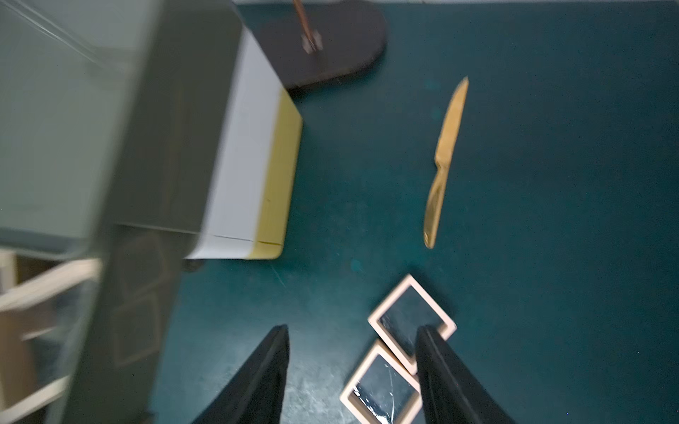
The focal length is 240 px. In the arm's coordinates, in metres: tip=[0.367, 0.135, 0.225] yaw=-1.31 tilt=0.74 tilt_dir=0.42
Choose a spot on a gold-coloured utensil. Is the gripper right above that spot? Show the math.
Gold-coloured utensil: at (453, 115)
Where the gripper would land: (373, 299)
Error right in the image: about 0.120 m
Error up in the image: about 0.236 m
Image right, in the arm's axes = (cos(yaw), sin(yaw)) = (cos(-1.31), sin(-1.31)) = (0.258, -0.966)
Image up, in the arm's axes = (-sin(yaw), cos(yaw)) = (0.966, 0.258)
Move = error right * image right + error up * image up = 0.120 * (0.258, -0.966) + 0.236 * (0.966, 0.258) = (0.259, -0.055) m
New position = tip + move = (0.367, 0.135) + (0.259, -0.055) = (0.626, 0.080) m
Length of the move = sqrt(0.259^2 + (-0.055)^2) = 0.265 m
Lined up (within 0.02 m)? 0.265 >= 0.02, so no
